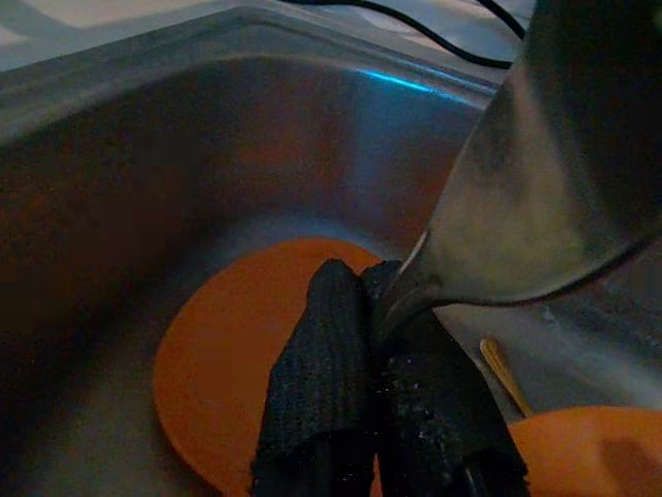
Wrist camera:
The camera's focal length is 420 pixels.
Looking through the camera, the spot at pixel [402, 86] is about 29 centimetres away.
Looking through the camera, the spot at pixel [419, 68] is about 30 centimetres away.
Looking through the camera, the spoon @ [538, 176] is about 6 centimetres away.
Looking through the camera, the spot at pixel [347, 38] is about 32 centimetres away.
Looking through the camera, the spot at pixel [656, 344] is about 32 centimetres away.
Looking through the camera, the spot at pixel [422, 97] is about 29 centimetres away.
